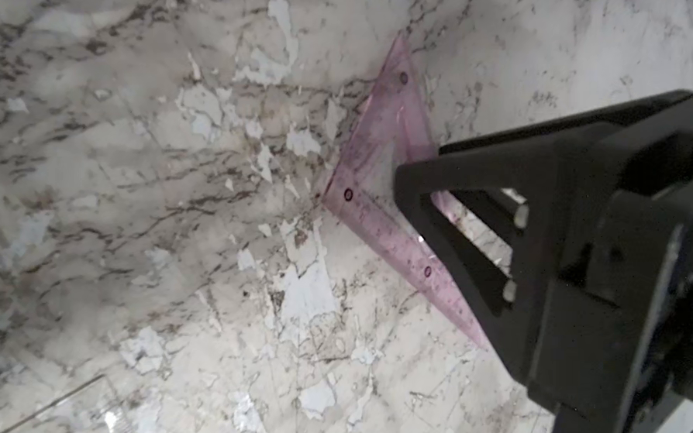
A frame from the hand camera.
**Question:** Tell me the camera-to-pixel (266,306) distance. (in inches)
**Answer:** Estimated at 6.5 inches.

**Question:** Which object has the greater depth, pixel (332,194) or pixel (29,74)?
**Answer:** Pixel (332,194) is the more distant one.

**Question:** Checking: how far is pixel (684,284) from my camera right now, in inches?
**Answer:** It's 4.4 inches away.

